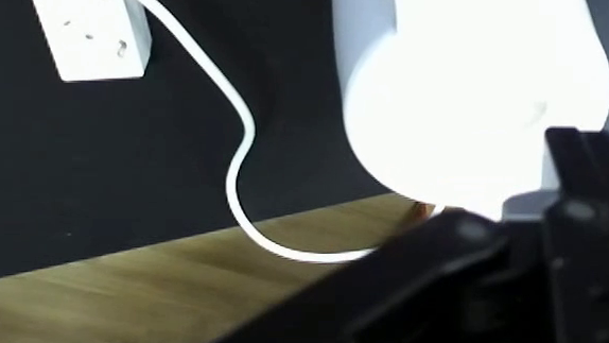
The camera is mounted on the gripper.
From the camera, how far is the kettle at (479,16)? 301 mm.
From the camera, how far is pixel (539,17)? 310 mm.
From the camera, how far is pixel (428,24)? 300 mm.
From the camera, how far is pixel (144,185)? 622 mm.
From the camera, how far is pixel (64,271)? 1914 mm.
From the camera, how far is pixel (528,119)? 326 mm.
